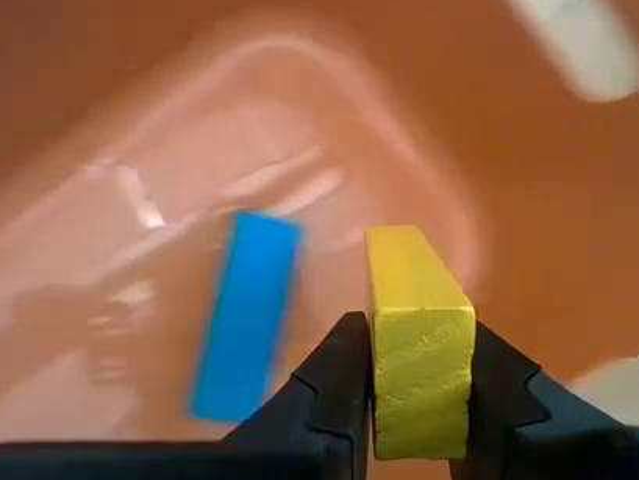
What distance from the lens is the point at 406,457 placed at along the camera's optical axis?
75mm

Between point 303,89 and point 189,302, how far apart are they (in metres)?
0.096

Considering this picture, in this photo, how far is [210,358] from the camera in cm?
17.9

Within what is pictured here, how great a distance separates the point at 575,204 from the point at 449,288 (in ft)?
0.380

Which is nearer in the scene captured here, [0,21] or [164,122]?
[0,21]

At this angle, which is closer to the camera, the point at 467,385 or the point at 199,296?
the point at 467,385

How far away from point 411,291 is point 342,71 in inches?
5.99

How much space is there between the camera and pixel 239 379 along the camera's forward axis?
0.179 m

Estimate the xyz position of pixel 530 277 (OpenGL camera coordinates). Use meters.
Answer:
(0.084, -0.015, -0.196)

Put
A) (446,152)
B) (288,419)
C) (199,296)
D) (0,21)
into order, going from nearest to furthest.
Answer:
(288,419) → (0,21) → (199,296) → (446,152)

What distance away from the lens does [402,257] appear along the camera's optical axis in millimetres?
101

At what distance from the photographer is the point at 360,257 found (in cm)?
21.0

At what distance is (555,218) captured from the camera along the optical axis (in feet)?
0.602

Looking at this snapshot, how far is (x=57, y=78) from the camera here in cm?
14.9

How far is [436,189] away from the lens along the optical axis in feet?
0.720

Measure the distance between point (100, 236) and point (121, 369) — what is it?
4.9 cm

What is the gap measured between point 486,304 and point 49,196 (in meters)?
0.173

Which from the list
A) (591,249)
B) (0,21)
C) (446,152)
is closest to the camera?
(0,21)

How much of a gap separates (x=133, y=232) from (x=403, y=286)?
0.134 metres

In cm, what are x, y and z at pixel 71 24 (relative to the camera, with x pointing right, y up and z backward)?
(-6.4, 5.6, -13.5)

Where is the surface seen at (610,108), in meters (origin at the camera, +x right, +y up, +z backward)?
(0.087, 0.039, -0.148)

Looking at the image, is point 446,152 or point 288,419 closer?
point 288,419

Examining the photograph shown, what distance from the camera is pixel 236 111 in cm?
20.1
